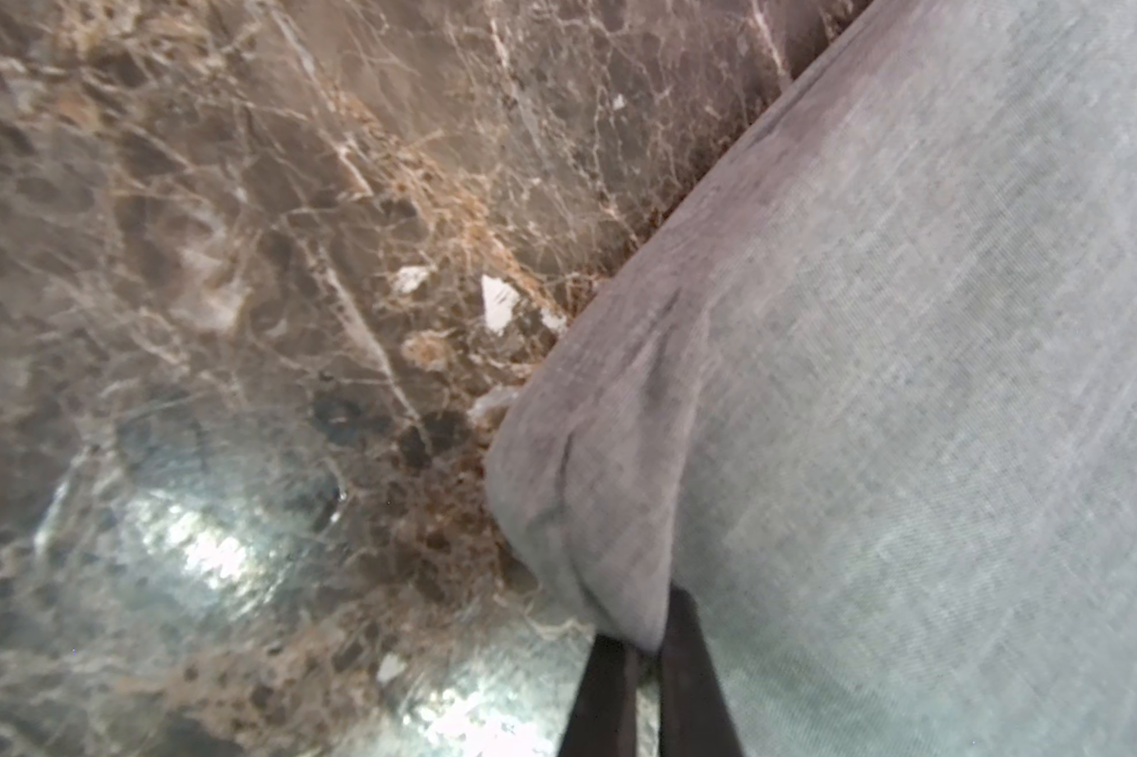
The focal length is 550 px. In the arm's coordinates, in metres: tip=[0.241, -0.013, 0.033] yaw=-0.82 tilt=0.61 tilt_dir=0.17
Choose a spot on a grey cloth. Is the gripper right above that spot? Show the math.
Grey cloth: pixel (1070, 326)
Spot straight below the gripper: (603, 554)
Gap right in the image ~ 0.093 m
Gap up in the image ~ 0.046 m
Image right, in the arm's axes = (cos(yaw), sin(yaw)) = (cos(-0.82), sin(-0.82)) = (0.682, -0.731)
Image up, in the arm's axes = (-sin(yaw), cos(yaw)) = (0.731, 0.682)
Move = gap right * image right + gap up * image up = 0.093 * (0.682, -0.731) + 0.046 * (0.731, 0.682) = (0.097, -0.037) m
Goal = tip + move = (0.241, -0.013) + (0.097, -0.037) = (0.338, -0.050) m
Length of the move = sqrt(0.097**2 + (-0.037)**2) = 0.104 m
Lined up (within 0.02 m)? 0.104 >= 0.02, so no
